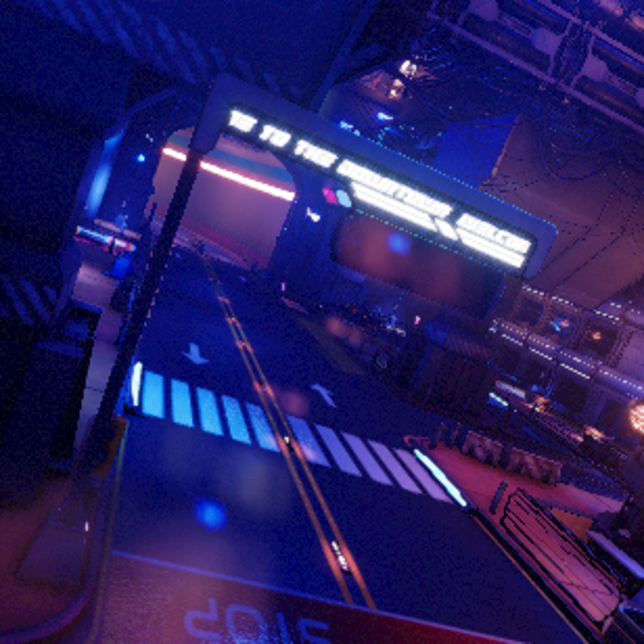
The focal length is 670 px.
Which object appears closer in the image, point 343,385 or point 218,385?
point 218,385

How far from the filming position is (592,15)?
1007 inches

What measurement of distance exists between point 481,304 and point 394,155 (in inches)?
100.0

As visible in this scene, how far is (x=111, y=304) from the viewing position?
2654 centimetres

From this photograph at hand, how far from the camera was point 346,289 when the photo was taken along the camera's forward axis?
5943 cm

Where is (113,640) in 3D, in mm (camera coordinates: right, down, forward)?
(-2821, 4337, 8803)

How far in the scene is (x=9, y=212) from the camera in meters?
10.6

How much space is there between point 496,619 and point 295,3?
40.0 feet

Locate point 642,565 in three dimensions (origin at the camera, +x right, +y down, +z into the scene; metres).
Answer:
(9.20, 7.03, 18.87)

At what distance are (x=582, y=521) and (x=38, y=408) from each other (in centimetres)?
1954

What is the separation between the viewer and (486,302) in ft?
32.7

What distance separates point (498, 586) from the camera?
50.9ft

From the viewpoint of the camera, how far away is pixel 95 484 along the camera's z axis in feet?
33.2

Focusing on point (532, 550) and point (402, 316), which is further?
point (402, 316)

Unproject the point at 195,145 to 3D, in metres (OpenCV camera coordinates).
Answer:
(-1.60, -2.21, 8.60)

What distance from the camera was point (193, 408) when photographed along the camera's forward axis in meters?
19.3

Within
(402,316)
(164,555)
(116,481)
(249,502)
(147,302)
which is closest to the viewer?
(147,302)

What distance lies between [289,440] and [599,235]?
55.2 ft

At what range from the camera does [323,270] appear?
5870cm

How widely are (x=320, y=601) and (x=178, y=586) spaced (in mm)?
2723

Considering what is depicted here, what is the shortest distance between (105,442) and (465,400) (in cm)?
2769

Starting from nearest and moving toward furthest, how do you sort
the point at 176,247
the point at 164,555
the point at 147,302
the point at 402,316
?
the point at 147,302 < the point at 164,555 < the point at 176,247 < the point at 402,316
